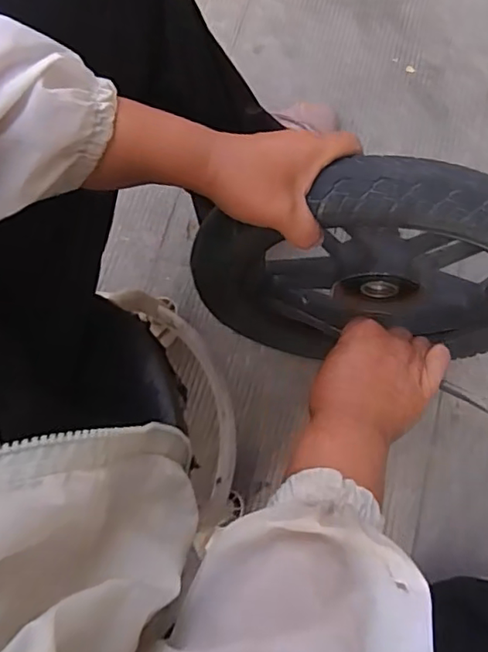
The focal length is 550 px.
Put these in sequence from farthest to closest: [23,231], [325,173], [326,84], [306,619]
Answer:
[326,84], [23,231], [325,173], [306,619]

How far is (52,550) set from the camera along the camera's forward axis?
0.262 meters

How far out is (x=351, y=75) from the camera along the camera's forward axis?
761mm

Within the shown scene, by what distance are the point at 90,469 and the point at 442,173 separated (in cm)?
28.1

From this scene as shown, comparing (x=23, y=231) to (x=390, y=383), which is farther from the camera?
(x=23, y=231)

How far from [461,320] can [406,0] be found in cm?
53.6

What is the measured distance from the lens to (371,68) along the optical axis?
2.474 ft

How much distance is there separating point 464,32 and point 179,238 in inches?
20.80

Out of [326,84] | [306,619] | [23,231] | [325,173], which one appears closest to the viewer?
[306,619]

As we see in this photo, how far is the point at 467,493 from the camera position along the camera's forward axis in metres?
0.639

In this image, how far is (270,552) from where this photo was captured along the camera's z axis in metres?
0.304

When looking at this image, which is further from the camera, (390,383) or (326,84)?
(326,84)

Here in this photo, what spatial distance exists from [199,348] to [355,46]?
49.7cm

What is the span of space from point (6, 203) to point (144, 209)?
47.5cm

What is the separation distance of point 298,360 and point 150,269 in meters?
0.230

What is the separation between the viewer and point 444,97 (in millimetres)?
730

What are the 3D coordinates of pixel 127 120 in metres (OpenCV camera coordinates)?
(-0.069, -0.129, 0.345)

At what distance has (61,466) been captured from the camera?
0.258 metres

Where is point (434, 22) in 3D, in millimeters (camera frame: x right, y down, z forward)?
(291, -468, 747)

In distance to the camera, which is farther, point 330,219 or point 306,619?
point 330,219

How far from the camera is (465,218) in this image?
371mm

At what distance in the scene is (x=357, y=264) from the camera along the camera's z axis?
49.8 cm

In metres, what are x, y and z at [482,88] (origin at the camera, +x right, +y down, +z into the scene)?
(0.352, -0.350, 0.720)
